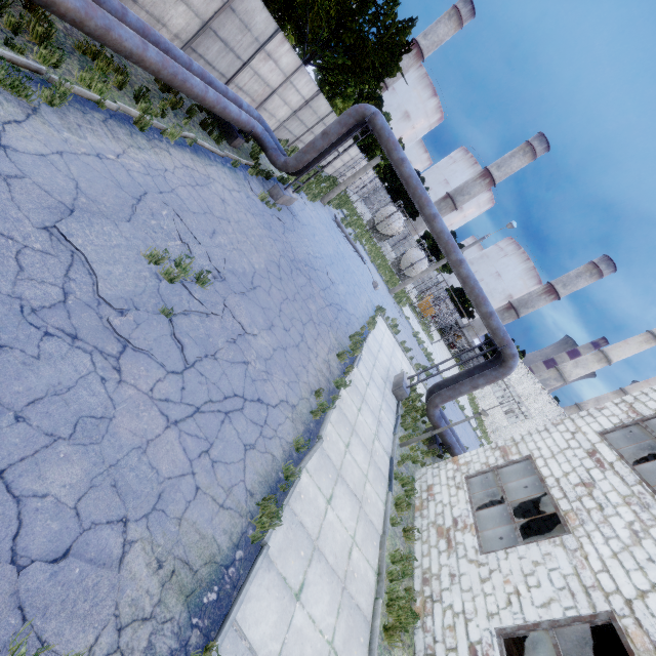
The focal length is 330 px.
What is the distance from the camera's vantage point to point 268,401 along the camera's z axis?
7.04 metres

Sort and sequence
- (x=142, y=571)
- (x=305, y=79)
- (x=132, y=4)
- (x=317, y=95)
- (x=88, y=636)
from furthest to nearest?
1. (x=317, y=95)
2. (x=305, y=79)
3. (x=132, y=4)
4. (x=142, y=571)
5. (x=88, y=636)

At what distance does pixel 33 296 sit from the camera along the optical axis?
411 cm

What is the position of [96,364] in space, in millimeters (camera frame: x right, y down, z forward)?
(-3075, 484, 4363)

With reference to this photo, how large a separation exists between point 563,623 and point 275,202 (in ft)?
49.1

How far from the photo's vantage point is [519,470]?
36.4 ft

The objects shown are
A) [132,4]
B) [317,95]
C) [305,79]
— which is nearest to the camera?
[132,4]

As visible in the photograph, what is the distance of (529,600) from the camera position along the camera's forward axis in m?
6.67

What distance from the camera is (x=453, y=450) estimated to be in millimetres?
14883

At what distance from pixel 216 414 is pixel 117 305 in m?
2.34

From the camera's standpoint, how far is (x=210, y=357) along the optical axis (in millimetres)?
6230

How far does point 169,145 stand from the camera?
8906 millimetres

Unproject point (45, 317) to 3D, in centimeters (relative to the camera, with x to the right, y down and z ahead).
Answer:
(-354, -14, 412)

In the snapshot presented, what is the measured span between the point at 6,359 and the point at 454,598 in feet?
31.3

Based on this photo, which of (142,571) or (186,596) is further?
(186,596)

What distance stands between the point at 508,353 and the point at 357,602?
10.5 meters

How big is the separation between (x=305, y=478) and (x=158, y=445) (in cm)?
334

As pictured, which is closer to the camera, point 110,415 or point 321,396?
point 110,415

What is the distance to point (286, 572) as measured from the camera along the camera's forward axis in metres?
5.28

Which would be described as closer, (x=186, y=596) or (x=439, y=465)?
(x=186, y=596)

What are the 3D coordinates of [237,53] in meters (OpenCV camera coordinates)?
(-3.61, -10.92, 13.06)

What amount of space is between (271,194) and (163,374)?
1085 cm

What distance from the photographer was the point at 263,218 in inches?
477
